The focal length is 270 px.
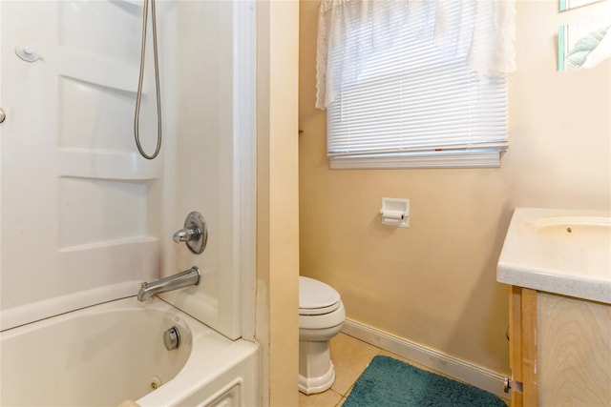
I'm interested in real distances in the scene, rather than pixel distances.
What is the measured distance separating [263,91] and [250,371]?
0.76 meters

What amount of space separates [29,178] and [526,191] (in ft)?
6.27

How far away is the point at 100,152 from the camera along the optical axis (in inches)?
41.8

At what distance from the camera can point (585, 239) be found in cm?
88

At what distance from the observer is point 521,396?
0.46 meters

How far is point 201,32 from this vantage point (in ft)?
2.90

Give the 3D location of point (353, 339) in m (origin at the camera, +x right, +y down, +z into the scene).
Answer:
(0.30, 0.86, 1.71)

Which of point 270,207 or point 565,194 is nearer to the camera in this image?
point 270,207

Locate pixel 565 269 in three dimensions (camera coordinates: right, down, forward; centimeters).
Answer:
(41, 10, 43)

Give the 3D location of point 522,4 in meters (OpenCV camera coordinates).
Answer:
(0.93, -0.86, 1.17)

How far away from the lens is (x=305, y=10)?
5.91 ft

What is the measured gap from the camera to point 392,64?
146cm

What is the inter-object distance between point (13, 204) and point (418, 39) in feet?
5.92

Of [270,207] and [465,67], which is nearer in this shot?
[270,207]

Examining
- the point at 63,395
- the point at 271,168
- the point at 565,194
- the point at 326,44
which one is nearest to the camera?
the point at 271,168

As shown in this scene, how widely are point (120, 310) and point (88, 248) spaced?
0.88 feet

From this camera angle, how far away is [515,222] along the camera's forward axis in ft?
2.70

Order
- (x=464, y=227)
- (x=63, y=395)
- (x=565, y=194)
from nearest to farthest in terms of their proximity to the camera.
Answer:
(x=63, y=395) < (x=565, y=194) < (x=464, y=227)

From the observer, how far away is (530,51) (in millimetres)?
1164

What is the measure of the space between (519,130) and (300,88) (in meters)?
1.30

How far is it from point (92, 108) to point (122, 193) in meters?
0.34

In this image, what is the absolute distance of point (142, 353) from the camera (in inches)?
39.7

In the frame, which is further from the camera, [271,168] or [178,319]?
[178,319]
